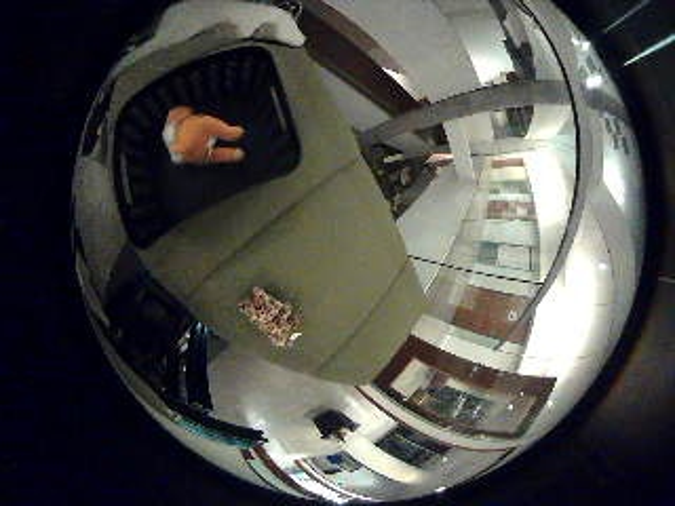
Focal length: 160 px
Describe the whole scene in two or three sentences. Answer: A strongly curved fisheye view shows an olive-green surface holding a black container with an orange and white soft-looking object in it, and a small brown and beige patterned item lying nearby. Around it is a bright indoor space with pale floors, brown-framed panels and shiny, reflective-looking areas. The corners of the image outside the circular view are mostly black.
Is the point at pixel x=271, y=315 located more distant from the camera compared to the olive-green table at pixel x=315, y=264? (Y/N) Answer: N
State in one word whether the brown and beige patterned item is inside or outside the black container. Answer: Outside
